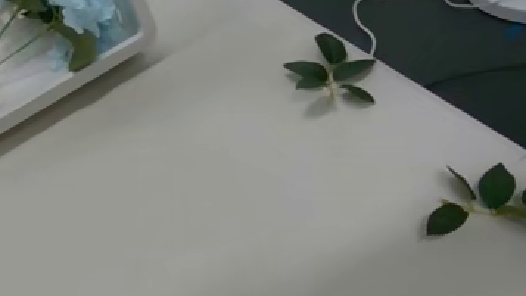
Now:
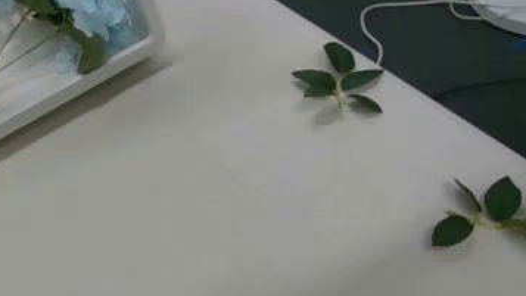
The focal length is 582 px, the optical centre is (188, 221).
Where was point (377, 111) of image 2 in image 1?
[370, 101]
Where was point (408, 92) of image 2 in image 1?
[401, 81]
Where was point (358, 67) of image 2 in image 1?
[350, 57]
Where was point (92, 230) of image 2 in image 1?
[86, 227]
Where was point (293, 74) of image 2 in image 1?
[285, 66]
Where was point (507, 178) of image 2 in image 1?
[501, 165]
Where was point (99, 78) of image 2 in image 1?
[91, 75]
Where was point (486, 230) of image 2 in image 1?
[481, 217]
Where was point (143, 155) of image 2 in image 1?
[137, 151]
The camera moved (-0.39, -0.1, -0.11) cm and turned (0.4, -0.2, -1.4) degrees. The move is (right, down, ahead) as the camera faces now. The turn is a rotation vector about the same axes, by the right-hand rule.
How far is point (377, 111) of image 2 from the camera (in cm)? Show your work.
Same point in image 1: (370, 101)
Lens distortion: small
With the camera's turn undone = (370, 101) rotated by (-0.4, 0.2, 1.4) degrees = (375, 110)
Parallax in x = 375 - 377 = -2 px, too small to triangulate
Depth by eye ≈ 66.3 cm
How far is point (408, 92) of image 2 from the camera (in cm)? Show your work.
Same point in image 1: (401, 81)
Lens distortion: small
With the camera's turn undone = (401, 81) rotated by (-0.4, 0.2, 1.4) degrees = (406, 90)
Parallax in x = 406 - 408 = -2 px, too small to triangulate
Depth by eye ≈ 67.2 cm
